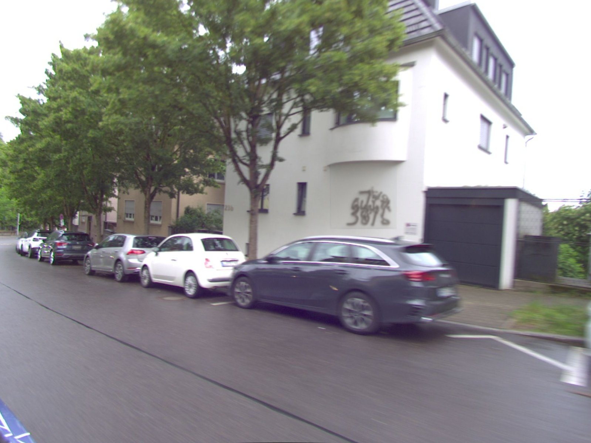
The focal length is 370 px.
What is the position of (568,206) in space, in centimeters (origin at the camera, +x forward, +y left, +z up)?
(2125, -1535, 80)

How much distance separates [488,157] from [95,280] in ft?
51.7

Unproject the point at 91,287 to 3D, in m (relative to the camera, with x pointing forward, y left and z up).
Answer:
(9.82, 5.53, -1.75)

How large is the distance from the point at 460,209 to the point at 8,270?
52.7 feet

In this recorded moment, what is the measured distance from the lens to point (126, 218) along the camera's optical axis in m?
27.8

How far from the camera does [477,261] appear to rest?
34.2 ft

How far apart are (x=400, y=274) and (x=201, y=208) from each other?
55.7 ft

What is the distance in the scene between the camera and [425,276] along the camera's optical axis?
204 inches

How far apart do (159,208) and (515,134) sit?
20816 millimetres

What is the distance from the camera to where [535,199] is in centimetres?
962

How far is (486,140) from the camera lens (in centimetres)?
1599

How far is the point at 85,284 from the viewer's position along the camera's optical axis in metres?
10.5

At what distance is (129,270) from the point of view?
10466mm

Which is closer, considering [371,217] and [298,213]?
[371,217]

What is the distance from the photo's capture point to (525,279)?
9609mm

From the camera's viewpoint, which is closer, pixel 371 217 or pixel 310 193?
pixel 371 217

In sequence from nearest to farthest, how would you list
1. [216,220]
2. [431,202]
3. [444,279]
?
[444,279] < [431,202] < [216,220]

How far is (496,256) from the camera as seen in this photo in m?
10.1

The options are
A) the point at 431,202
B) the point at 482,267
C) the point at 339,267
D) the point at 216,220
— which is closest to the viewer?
the point at 339,267

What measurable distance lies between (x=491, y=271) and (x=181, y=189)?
14.0 metres

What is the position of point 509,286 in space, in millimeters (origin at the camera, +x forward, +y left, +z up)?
(9781, -5566, -1640)

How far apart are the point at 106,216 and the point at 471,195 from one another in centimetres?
3240

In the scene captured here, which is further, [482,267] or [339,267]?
[482,267]
